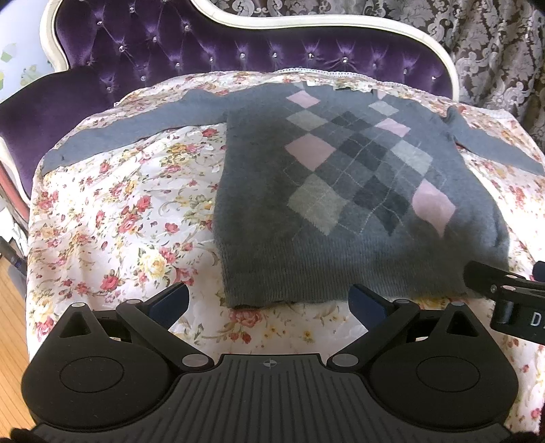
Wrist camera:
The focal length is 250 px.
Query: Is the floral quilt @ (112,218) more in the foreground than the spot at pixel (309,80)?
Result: Yes
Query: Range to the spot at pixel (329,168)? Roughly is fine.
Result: 28 cm
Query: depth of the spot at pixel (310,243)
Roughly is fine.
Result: 22 cm
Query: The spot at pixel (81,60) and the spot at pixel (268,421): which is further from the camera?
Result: The spot at pixel (81,60)
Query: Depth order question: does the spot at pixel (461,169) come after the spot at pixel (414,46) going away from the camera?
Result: No
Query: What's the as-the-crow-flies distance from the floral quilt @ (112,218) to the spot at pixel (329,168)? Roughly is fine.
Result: 27 cm
